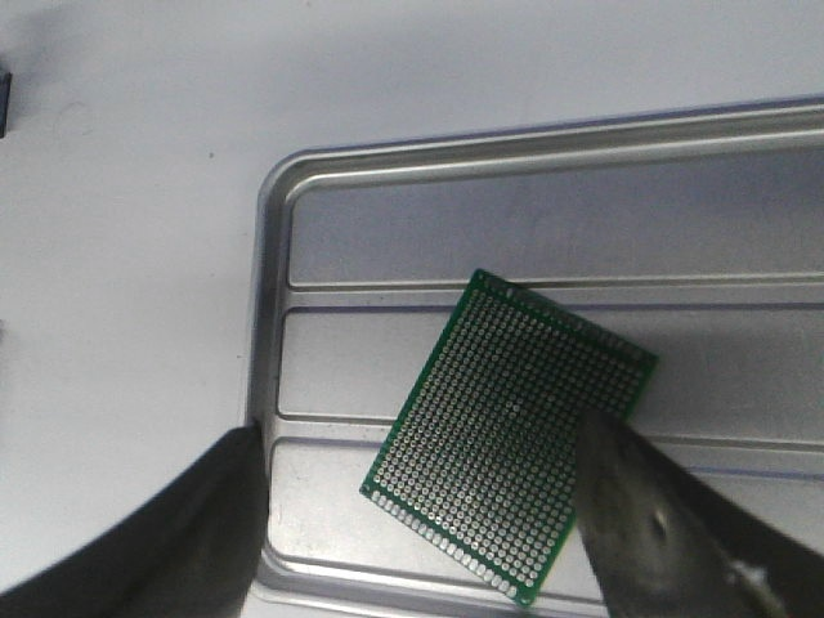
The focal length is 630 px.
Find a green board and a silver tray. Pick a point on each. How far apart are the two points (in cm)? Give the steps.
Green board: at (473, 466), depth ≈ 19.3 cm
Silver tray: at (674, 228), depth ≈ 18.7 cm
Gap across the image ≈ 9.2 cm
Depth gap = 19.3 - 18.7 = 0.6 cm
Total distance = √(gap across the image² + depth gap²) = √(9.2² + 0.6²) = 9.2 cm
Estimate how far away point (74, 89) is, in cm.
28.2
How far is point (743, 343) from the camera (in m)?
0.176
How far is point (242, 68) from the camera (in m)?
0.254
